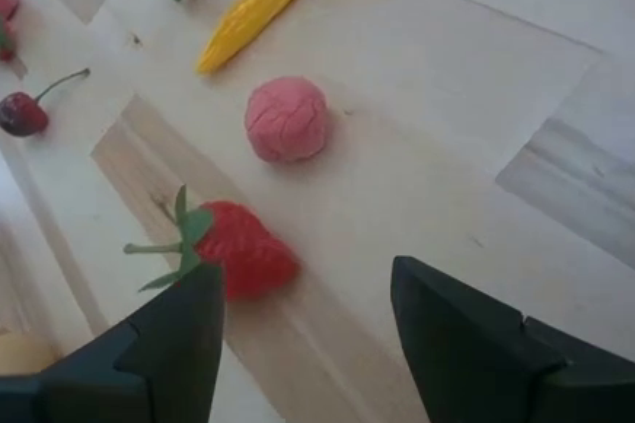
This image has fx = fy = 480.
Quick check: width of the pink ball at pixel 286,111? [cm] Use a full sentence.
The width of the pink ball at pixel 286,111 is 2.6 cm.
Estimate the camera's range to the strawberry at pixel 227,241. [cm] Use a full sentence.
Seen from the camera, the strawberry at pixel 227,241 lies at a depth of 13.6 cm.
